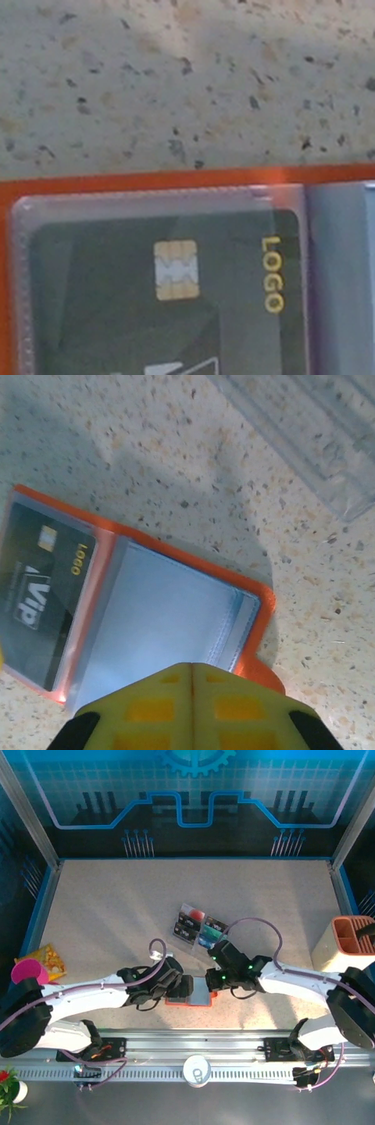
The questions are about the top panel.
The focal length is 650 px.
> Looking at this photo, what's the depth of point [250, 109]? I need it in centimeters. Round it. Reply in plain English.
In camera coordinates, point [250, 109] has a depth of 15 centimeters.
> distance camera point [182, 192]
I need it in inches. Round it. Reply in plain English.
Point [182, 192] lies at roughly 5 inches from the camera.
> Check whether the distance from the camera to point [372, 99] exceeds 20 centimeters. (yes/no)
no
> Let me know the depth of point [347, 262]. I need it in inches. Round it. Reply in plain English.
Seen from the camera, point [347, 262] lies at a depth of 5 inches.
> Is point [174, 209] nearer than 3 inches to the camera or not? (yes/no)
no
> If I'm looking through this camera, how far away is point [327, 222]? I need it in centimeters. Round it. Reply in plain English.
Point [327, 222] sits 14 centimeters from the camera.
